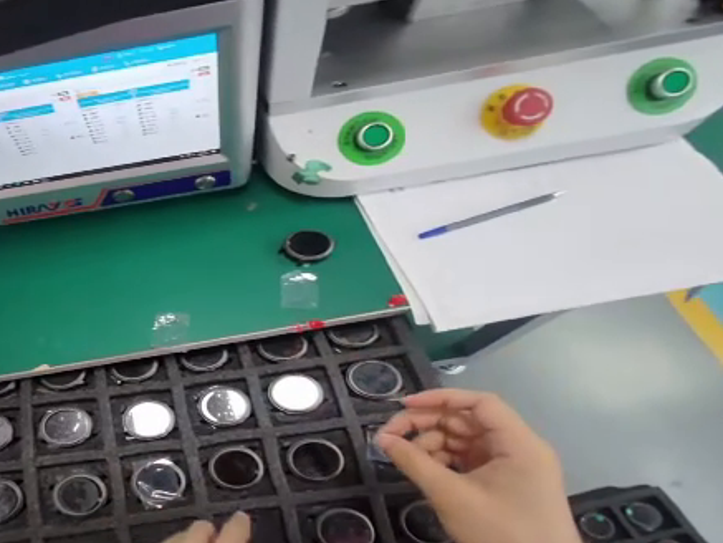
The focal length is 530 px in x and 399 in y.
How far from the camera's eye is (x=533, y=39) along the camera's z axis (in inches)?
23.00

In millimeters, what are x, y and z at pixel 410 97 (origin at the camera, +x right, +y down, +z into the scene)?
(32, -194, 534)

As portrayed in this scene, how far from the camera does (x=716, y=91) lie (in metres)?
0.63

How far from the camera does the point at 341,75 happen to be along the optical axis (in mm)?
522

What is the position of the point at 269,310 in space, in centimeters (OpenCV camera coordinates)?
(-7.7, 4.4, 47.0)

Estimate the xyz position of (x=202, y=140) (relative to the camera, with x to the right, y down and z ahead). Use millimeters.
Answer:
(-133, -150, 463)

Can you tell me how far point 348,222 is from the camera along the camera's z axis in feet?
1.79

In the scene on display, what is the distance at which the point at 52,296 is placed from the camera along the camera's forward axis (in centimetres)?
43.6

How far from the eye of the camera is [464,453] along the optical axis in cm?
32.7

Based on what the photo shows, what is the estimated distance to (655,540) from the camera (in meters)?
0.95

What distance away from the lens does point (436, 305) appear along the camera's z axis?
1.652 ft

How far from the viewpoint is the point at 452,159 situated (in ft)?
1.84
